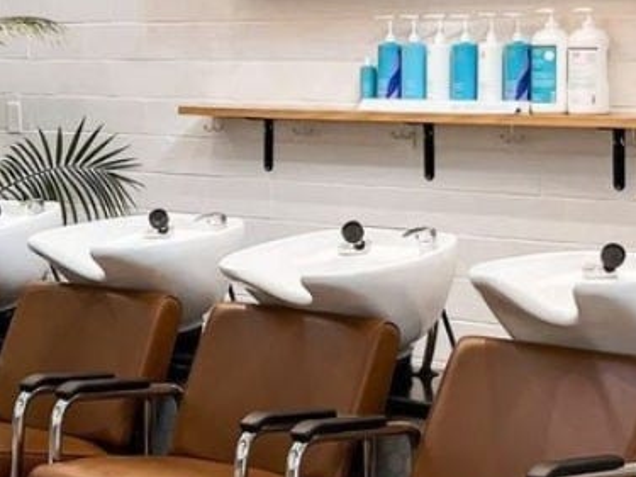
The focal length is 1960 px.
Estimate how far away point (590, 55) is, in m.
5.688
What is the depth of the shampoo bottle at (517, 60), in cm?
581.6
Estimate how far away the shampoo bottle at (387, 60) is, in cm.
617.2
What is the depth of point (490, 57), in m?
5.898
